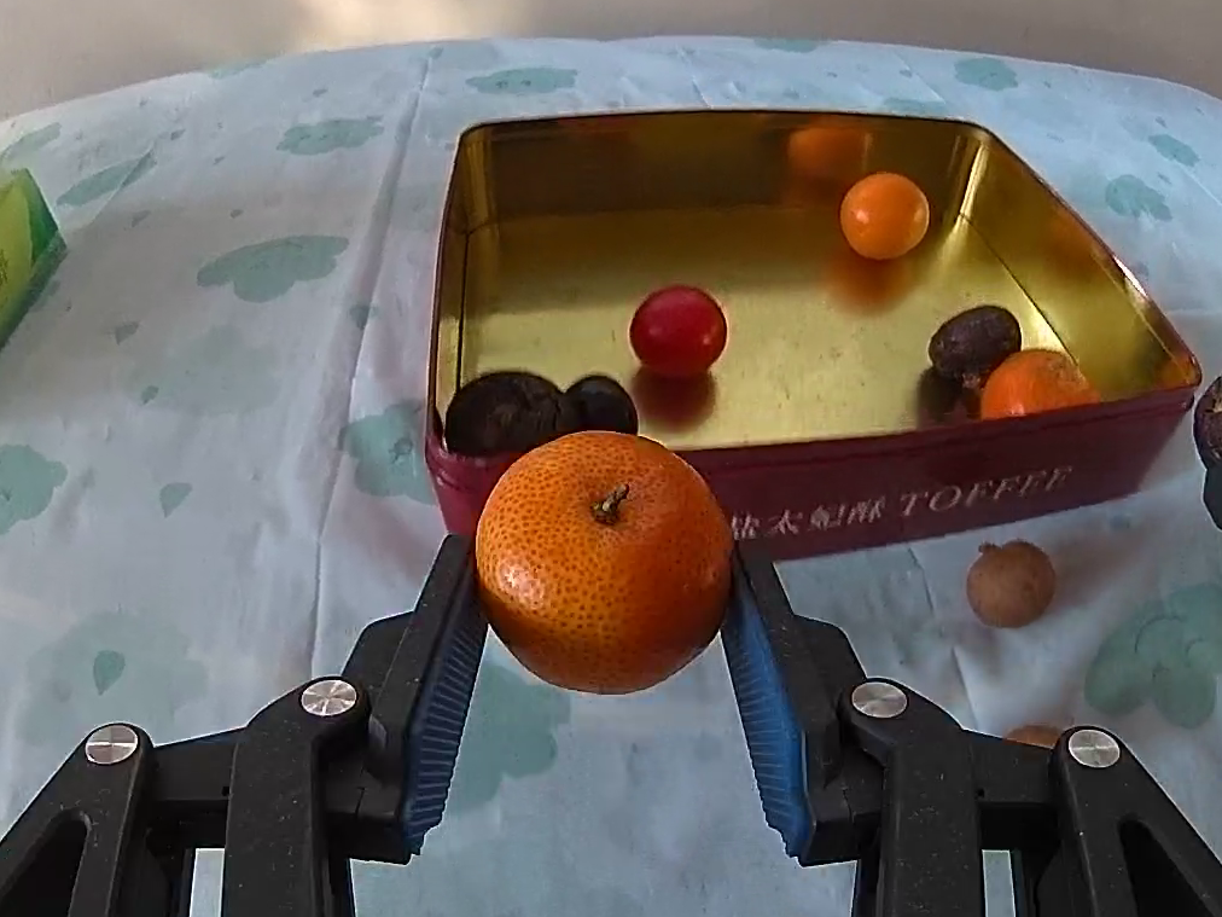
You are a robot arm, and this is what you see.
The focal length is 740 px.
Let me check the distance from the red toffee tin at x=912, y=500 to the orange mandarin at x=604, y=563. Tell me briefly.

Best guess: 12.0 cm.

To pick up the orange mandarin at x=604, y=563, how wide is it across? Tell me briefly.

3.8 cm, roughly.

camera to the red toffee tin at x=912, y=500 distance pls
Tell me briefly.

Looks like 18.4 cm.

